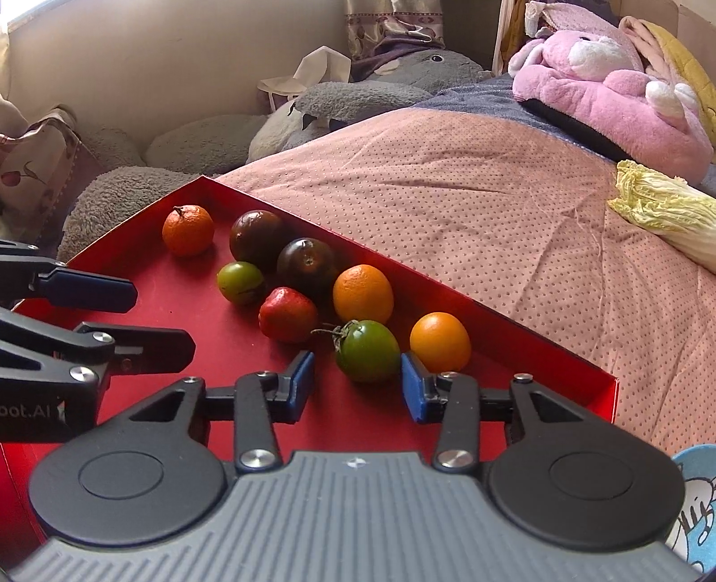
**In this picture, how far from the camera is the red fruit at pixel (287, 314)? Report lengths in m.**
0.165

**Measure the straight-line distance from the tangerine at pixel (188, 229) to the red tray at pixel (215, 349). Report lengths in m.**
0.090

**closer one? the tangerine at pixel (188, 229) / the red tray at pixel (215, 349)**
red tray

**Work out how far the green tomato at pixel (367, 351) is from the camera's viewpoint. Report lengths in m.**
0.147

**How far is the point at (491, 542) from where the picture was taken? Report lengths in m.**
0.034

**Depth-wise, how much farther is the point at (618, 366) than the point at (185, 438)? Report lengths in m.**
0.106

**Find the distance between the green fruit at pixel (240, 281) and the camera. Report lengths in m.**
0.186

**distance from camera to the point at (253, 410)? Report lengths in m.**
0.074

